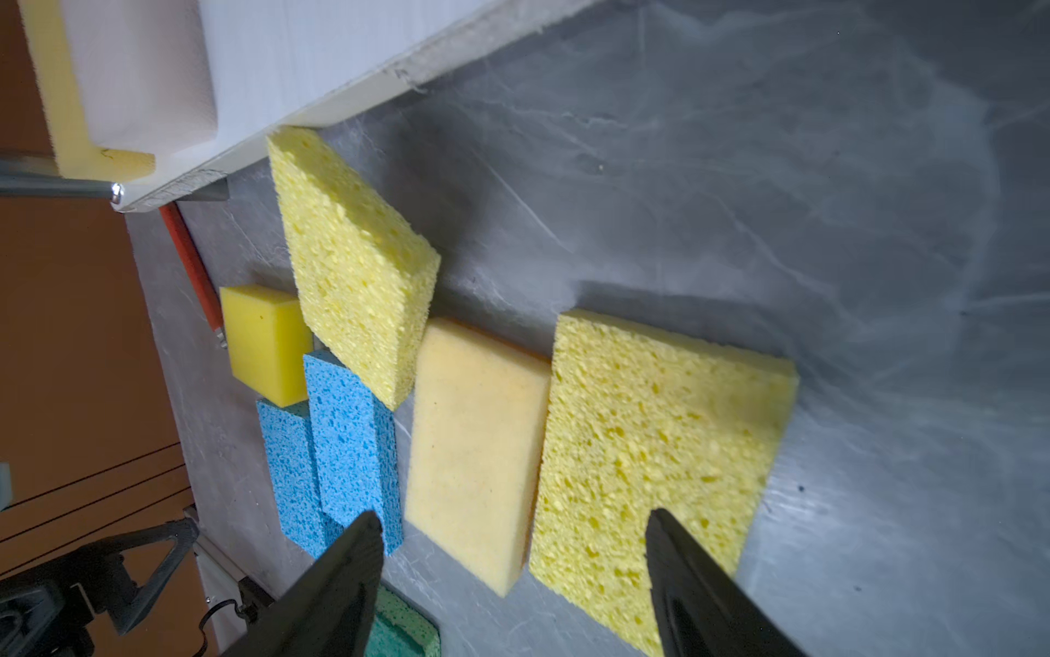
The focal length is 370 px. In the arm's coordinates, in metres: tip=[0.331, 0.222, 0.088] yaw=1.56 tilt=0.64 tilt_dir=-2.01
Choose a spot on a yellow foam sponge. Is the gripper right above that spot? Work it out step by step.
Yellow foam sponge: pixel (669, 409)
Spot straight below the gripper: (596, 426)
Gap right in the picture ~ 0.026 m
Gap up in the picture ~ 0.013 m
Picture right, in the arm's axes = (cos(yaw), sin(yaw)) = (cos(1.56), sin(1.56)) = (0.011, 1.000)
Picture up, in the arm's axes = (-sin(yaw), cos(yaw)) = (-1.000, 0.011)
Move = gap right * picture right + gap up * picture up = 0.026 * (0.011, 1.000) + 0.013 * (-1.000, 0.011) = (-0.013, 0.026) m
New position = tip + move = (0.331, 0.222) + (-0.013, 0.026) = (0.318, 0.248) m
Distance to move = sqrt((-0.013)**2 + 0.026**2) = 0.029 m
Lined up (within 0.02 m)? 0.029 >= 0.02, so no
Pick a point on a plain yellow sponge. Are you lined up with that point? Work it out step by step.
Plain yellow sponge: pixel (82, 160)
Spot straight below the gripper: (596, 426)
Gap right in the picture ~ -0.262 m
Gap up in the picture ~ 0.105 m
Picture right, in the arm's axes = (cos(yaw), sin(yaw)) = (cos(1.56), sin(1.56)) = (0.011, 1.000)
Picture up, in the arm's axes = (-sin(yaw), cos(yaw)) = (-1.000, 0.011)
Move = gap right * picture right + gap up * picture up = -0.262 * (0.011, 1.000) + 0.105 * (-1.000, 0.011) = (-0.108, -0.261) m
New position = tip + move = (0.331, 0.222) + (-0.108, -0.261) = (0.223, -0.039) m
Distance to move = sqrt((-0.108)**2 + (-0.261)**2) = 0.282 m
Lined up (within 0.02 m)? 0.282 >= 0.02, so no
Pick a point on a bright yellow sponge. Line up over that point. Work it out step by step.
Bright yellow sponge: pixel (267, 334)
Spot straight below the gripper: (596, 426)
Gap right in the picture ~ -0.231 m
Gap up in the picture ~ 0.006 m
Picture right, in the arm's axes = (cos(yaw), sin(yaw)) = (cos(1.56), sin(1.56)) = (0.011, 1.000)
Picture up, in the arm's axes = (-sin(yaw), cos(yaw)) = (-1.000, 0.011)
Move = gap right * picture right + gap up * picture up = -0.231 * (0.011, 1.000) + 0.006 * (-1.000, 0.011) = (-0.009, -0.231) m
New position = tip + move = (0.331, 0.222) + (-0.009, -0.231) = (0.322, -0.009) m
Distance to move = sqrt((-0.009)**2 + (-0.231)**2) = 0.231 m
Lined up before moving (within 0.02 m)? 0.231 >= 0.02, so no
